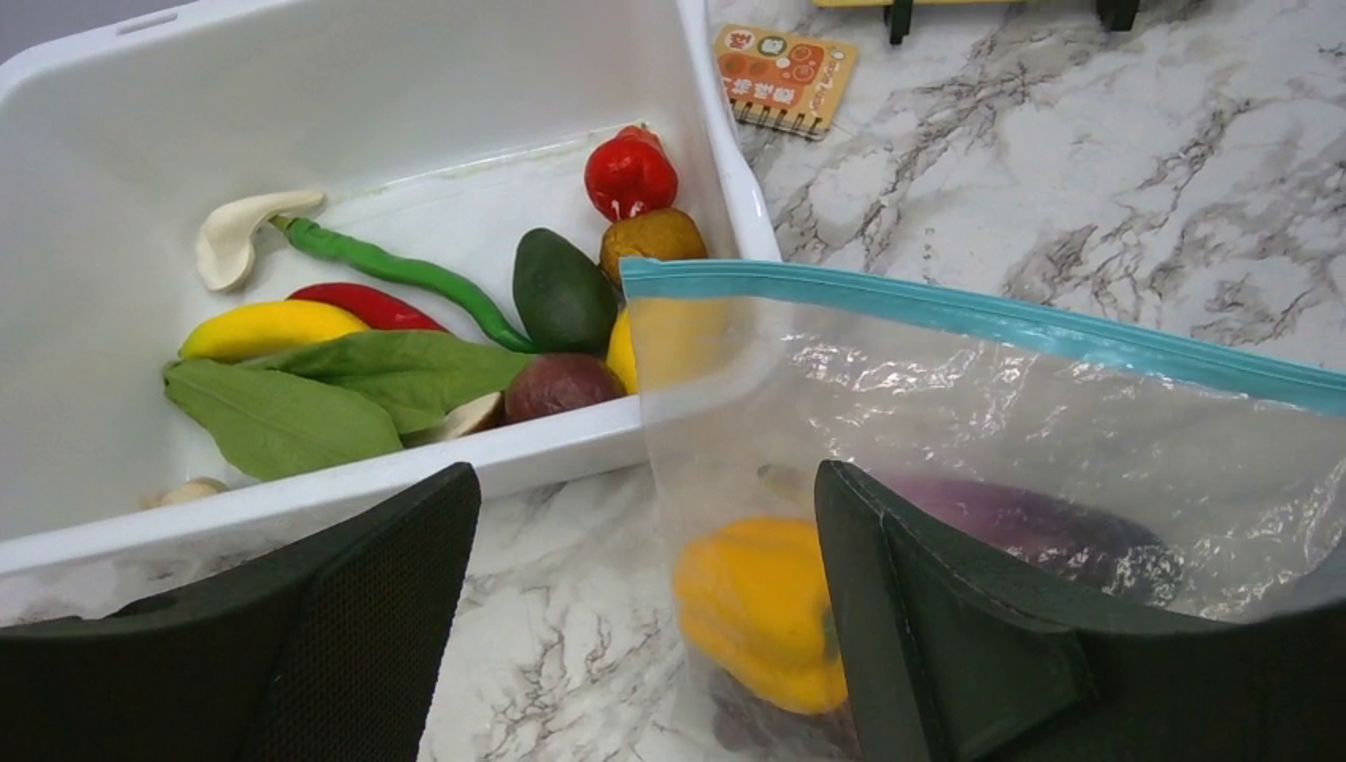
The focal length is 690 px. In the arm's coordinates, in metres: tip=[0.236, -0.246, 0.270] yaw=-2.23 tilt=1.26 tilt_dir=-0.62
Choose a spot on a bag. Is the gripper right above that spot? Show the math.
Bag: pixel (1053, 429)
Spot straight below the gripper: (707, 566)
Error right in the image ≈ 0.124 m
Error up in the image ≈ 0.034 m
Image right, in the arm's axes = (cos(yaw), sin(yaw)) = (cos(-2.23), sin(-2.23)) = (-0.612, -0.790)
Image up, in the arm's axes = (-sin(yaw), cos(yaw)) = (0.790, -0.612)
Move = error right * image right + error up * image up = 0.124 * (-0.612, -0.790) + 0.034 * (0.790, -0.612) = (-0.049, -0.119) m
Goal = tip + move = (0.236, -0.246) + (-0.049, -0.119) = (0.187, -0.365) m
Length of the move = sqrt((-0.049)^2 + (-0.119)^2) = 0.129 m
Lined up (within 0.02 m)? 0.129 >= 0.02, so no
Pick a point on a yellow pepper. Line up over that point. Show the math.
Yellow pepper: pixel (749, 583)
Spot straight below the gripper: (707, 566)
Error right in the image ≈ 0.018 m
Error up in the image ≈ -0.009 m
Image right, in the arm's axes = (cos(yaw), sin(yaw)) = (cos(-2.23), sin(-2.23)) = (-0.612, -0.790)
Image up, in the arm's axes = (-sin(yaw), cos(yaw)) = (0.790, -0.612)
Move = error right * image right + error up * image up = 0.018 * (-0.612, -0.790) + (-0.009) * (0.790, -0.612) = (-0.018, -0.009) m
Goal = tip + move = (0.236, -0.246) + (-0.018, -0.009) = (0.218, -0.255) m
Length of the move = sqrt((-0.018)^2 + (-0.009)^2) = 0.02012 m
Lined up already (within 0.02 m)? 0.02012 >= 0.02, so no
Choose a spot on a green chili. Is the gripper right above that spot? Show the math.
Green chili: pixel (324, 245)
Spot straight below the gripper: (707, 566)
Error right in the image ≈ -0.274 m
Error up in the image ≈ 0.239 m
Image right, in the arm's axes = (cos(yaw), sin(yaw)) = (cos(-2.23), sin(-2.23)) = (-0.612, -0.790)
Image up, in the arm's axes = (-sin(yaw), cos(yaw)) = (0.790, -0.612)
Move = error right * image right + error up * image up = -0.274 * (-0.612, -0.790) + 0.239 * (0.790, -0.612) = (0.356, 0.070) m
Goal = tip + move = (0.236, -0.246) + (0.356, 0.070) = (0.592, -0.176) m
Length of the move = sqrt(0.356^2 + 0.070^2) = 0.363 m
Lined up (within 0.02 m)? 0.363 >= 0.02, so no
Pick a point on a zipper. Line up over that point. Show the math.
Zipper: pixel (1045, 329)
Spot straight below the gripper: (707, 566)
Error right in the image ≈ 0.116 m
Error up in the image ≈ 0.059 m
Image right, in the arm's axes = (cos(yaw), sin(yaw)) = (cos(-2.23), sin(-2.23)) = (-0.612, -0.790)
Image up, in the arm's axes = (-sin(yaw), cos(yaw)) = (0.790, -0.612)
Move = error right * image right + error up * image up = 0.116 * (-0.612, -0.790) + 0.059 * (0.790, -0.612) = (-0.024, -0.128) m
Goal = tip + move = (0.236, -0.246) + (-0.024, -0.128) = (0.212, -0.374) m
Length of the move = sqrt((-0.024)^2 + (-0.128)^2) = 0.130 m
Lined up already (within 0.02 m)? 0.130 >= 0.02, so no
